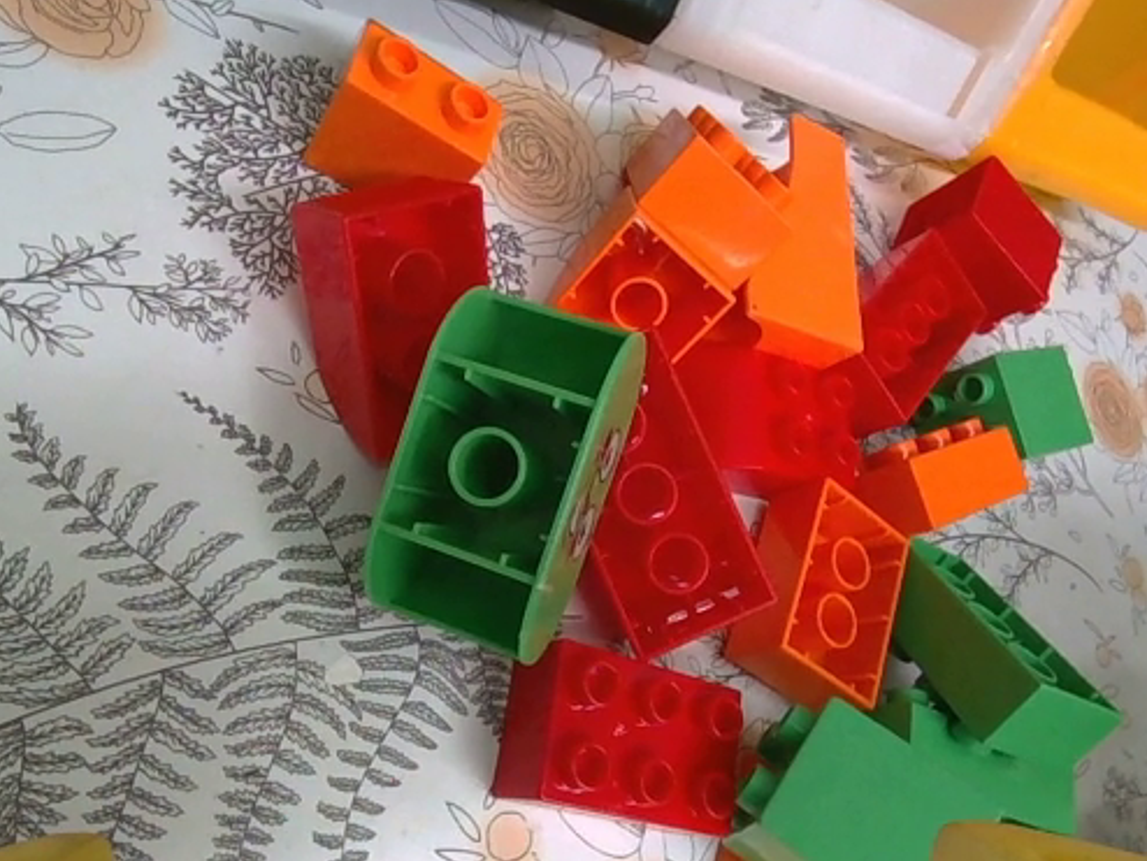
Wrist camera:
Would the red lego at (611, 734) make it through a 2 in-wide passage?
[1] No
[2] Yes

2

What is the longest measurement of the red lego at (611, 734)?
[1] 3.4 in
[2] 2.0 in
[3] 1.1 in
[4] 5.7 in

2

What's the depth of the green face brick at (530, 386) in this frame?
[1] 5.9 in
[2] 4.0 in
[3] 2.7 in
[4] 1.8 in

1

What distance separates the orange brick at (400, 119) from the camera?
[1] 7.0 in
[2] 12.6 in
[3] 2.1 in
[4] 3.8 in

1

